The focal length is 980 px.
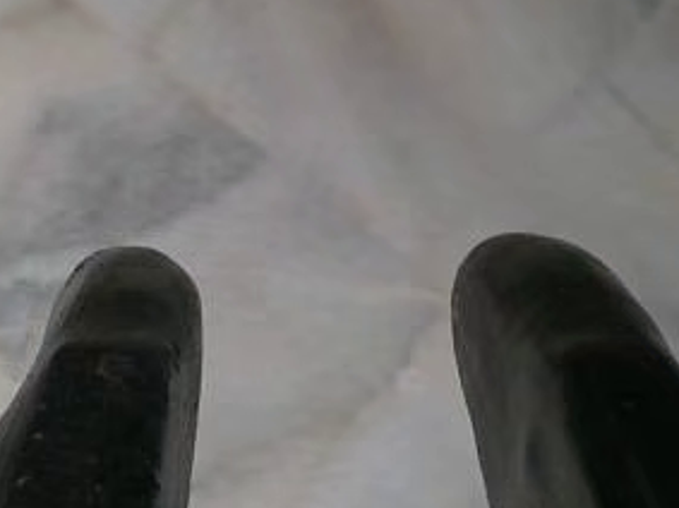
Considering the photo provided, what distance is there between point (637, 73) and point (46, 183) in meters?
0.44

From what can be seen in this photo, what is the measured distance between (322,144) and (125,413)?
0.67 meters

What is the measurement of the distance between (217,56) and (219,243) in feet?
0.49

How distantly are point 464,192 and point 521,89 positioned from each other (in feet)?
0.29

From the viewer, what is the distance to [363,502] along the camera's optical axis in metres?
0.67

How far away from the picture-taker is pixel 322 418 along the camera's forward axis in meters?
0.69

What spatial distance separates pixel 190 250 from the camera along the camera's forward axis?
0.73 meters

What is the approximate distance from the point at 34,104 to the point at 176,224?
0.519 ft

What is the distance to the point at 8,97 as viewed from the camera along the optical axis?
0.78 metres

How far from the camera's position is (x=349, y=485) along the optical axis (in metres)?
0.68

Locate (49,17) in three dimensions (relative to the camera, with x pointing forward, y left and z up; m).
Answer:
(0.792, 0.235, 0.190)

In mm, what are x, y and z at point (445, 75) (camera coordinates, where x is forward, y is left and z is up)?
(739, -75, 130)

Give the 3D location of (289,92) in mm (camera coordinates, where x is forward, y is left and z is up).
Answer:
(748, 39, 120)

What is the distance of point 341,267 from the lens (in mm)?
712

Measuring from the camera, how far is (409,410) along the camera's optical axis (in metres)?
0.68

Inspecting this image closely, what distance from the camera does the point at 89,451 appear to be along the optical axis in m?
0.06

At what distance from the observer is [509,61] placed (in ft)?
2.42

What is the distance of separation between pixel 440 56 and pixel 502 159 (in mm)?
92
